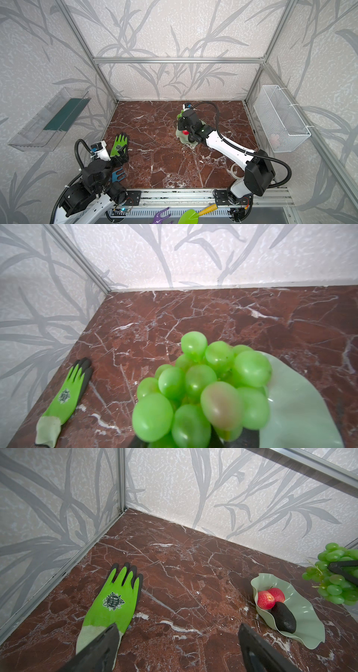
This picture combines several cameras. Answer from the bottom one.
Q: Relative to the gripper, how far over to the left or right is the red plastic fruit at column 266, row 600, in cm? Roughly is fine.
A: right: 29
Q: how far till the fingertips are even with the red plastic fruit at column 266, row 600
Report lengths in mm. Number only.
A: 244
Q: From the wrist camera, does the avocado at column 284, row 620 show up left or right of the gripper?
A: right
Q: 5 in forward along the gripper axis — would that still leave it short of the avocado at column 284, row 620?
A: Yes.
